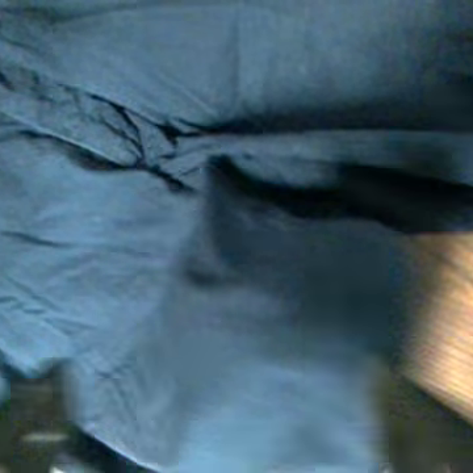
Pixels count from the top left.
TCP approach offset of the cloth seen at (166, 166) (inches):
7.9
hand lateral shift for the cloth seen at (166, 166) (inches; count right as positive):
-1.4
